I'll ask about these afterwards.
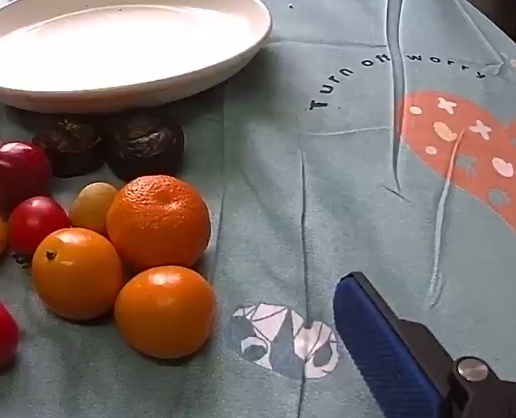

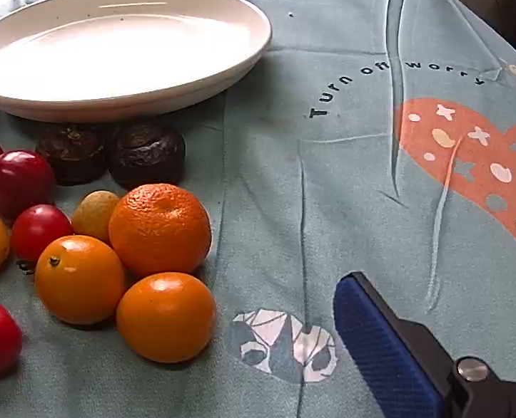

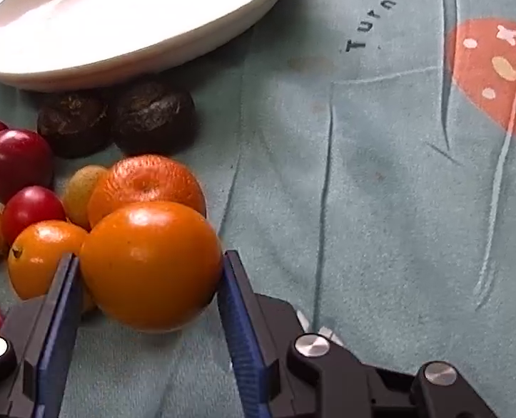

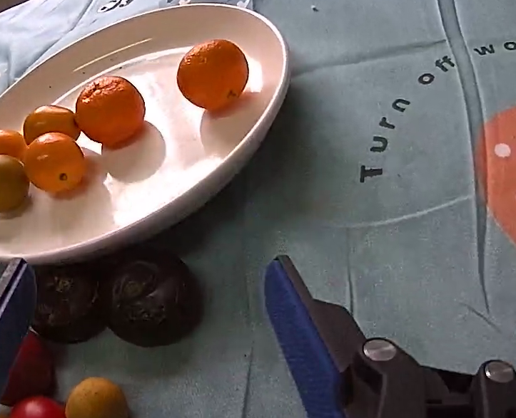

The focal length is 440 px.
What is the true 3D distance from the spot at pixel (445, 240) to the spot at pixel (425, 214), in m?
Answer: 0.016
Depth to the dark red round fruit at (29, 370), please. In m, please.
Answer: 0.164
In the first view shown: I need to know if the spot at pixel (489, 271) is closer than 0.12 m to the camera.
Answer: no
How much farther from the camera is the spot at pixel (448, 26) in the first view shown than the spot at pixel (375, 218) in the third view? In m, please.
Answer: 0.226
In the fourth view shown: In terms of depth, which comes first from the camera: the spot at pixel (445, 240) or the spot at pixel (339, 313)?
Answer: spot at pixel (339, 313)
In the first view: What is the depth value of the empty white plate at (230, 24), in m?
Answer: 0.347
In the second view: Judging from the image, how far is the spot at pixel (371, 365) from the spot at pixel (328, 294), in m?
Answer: 0.092
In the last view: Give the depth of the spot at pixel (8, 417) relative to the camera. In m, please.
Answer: 0.151
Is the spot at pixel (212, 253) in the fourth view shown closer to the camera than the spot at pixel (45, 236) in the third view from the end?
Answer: no
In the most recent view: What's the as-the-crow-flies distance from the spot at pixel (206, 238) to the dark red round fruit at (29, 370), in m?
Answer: 0.104
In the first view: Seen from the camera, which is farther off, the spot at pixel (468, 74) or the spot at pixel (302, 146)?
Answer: spot at pixel (468, 74)
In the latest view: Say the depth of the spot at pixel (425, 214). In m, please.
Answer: 0.185
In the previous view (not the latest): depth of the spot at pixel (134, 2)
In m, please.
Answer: 0.303
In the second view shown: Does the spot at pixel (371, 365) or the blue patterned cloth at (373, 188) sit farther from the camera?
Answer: blue patterned cloth at (373, 188)
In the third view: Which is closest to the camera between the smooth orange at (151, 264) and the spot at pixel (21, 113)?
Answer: smooth orange at (151, 264)
